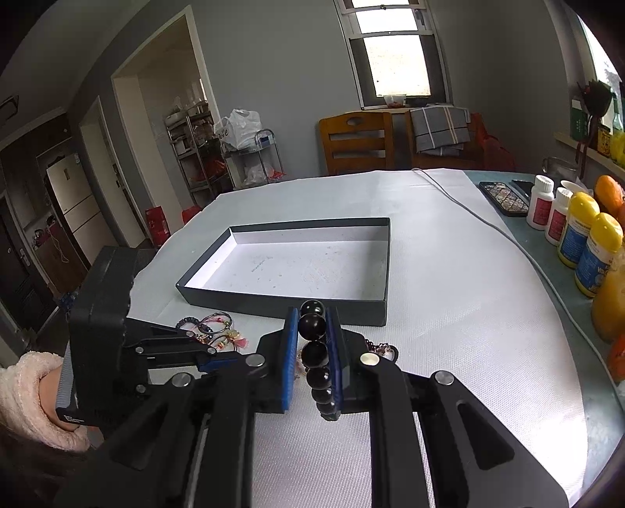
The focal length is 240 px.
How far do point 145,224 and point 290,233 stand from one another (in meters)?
2.676

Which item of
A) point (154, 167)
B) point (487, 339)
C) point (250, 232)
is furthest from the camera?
point (154, 167)

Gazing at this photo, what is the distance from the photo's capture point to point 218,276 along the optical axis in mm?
384

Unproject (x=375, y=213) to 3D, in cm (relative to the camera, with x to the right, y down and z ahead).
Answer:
(12.6, -8.3, 44.7)

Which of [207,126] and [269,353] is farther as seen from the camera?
[207,126]

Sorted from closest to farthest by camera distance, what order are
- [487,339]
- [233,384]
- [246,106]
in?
[233,384] < [487,339] < [246,106]

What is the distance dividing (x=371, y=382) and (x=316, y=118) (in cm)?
143.5

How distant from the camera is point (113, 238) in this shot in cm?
259.5

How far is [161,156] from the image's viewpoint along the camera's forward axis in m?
2.054

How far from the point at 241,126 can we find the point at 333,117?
1.673ft

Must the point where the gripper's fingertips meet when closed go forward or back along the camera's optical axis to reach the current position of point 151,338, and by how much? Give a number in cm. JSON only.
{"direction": "forward", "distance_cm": 2.9}

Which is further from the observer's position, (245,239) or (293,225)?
(245,239)

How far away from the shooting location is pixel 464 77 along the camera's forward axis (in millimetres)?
804

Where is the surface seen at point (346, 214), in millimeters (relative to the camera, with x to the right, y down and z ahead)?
(73, -83, 467)

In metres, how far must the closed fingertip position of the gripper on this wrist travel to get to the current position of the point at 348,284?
0.182

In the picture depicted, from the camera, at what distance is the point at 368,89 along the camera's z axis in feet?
3.702

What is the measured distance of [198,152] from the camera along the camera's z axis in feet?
7.160

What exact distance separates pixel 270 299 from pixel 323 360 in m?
0.164

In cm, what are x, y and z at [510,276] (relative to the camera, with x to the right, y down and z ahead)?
(27.0, 2.7, 23.9)

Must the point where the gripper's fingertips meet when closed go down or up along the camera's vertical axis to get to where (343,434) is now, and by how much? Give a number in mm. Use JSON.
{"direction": "down", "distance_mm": 112}

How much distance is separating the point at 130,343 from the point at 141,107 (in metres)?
2.720

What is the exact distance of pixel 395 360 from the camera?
203 mm

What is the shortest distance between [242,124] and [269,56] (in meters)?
0.490

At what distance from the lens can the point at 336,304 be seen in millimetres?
237

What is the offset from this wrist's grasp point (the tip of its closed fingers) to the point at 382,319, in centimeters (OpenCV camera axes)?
(7.3, 2.8, 10.3)

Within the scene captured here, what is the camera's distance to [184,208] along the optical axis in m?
2.447
